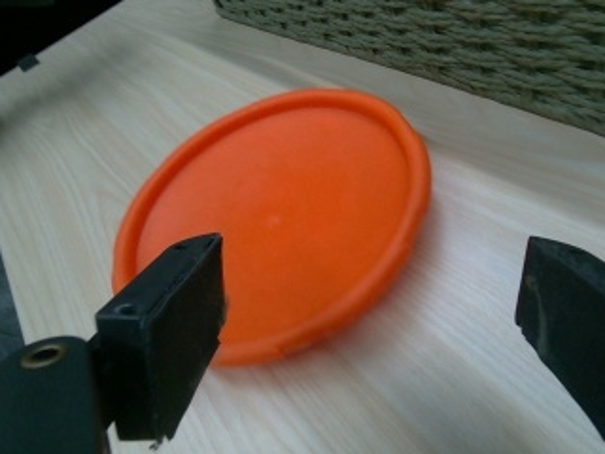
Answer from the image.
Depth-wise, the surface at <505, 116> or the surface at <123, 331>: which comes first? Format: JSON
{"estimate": "surface at <123, 331>"}
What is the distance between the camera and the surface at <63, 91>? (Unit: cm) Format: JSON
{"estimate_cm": 42.1}
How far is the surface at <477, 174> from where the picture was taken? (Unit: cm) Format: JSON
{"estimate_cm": 17.9}
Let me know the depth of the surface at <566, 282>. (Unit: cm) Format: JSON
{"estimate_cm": 7.7}
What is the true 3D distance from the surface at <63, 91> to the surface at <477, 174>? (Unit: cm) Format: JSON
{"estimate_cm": 41.2}
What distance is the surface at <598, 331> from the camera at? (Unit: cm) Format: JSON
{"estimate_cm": 6.9}
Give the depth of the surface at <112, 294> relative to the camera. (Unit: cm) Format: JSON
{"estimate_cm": 21.6}
